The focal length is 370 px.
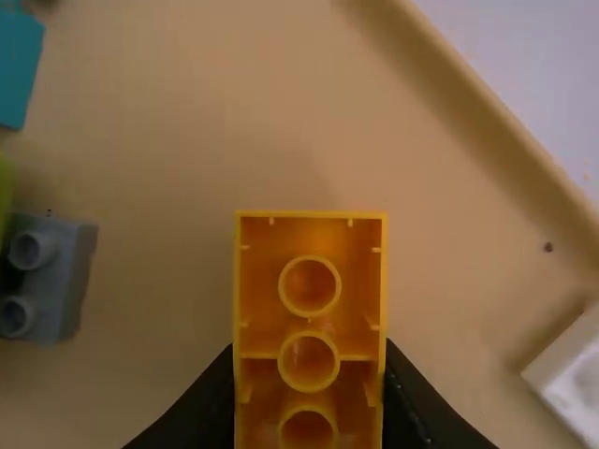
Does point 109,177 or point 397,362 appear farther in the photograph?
point 109,177

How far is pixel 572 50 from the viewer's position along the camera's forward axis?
99mm

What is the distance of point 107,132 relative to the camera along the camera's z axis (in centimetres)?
10.1

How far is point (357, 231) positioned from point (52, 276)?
7.9 cm

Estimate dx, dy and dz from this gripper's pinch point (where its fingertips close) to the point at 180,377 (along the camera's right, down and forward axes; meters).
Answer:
(-0.036, 0.008, 0.008)

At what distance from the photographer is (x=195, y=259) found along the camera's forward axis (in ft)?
0.333

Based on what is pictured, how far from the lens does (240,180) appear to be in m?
0.100

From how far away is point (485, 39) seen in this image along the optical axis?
0.327 ft

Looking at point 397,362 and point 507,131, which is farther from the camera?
point 507,131

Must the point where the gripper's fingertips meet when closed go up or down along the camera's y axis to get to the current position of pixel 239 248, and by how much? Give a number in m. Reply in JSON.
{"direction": "up", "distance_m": 0.030}

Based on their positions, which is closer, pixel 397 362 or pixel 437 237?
pixel 397 362

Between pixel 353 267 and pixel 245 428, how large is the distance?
4.3 centimetres

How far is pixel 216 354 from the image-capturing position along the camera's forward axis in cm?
10.2

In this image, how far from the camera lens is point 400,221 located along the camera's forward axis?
0.326ft

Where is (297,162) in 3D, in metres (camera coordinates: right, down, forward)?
(-0.003, -0.018, 0.100)

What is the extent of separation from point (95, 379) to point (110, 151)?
0.065 meters

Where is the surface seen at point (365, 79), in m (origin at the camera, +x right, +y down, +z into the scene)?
(0.016, -0.040, 0.099)

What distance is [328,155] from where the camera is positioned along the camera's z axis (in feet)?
0.326

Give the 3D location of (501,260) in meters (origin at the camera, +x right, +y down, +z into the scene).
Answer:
(0.053, 0.009, 0.099)

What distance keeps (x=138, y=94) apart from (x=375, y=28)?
2.66 inches

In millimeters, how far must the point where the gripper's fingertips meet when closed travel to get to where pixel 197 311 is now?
34

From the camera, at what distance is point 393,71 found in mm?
98

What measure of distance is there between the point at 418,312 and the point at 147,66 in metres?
0.101

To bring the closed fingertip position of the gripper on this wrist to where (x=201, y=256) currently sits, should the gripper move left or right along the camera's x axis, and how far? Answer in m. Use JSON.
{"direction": "left", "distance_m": 0.030}
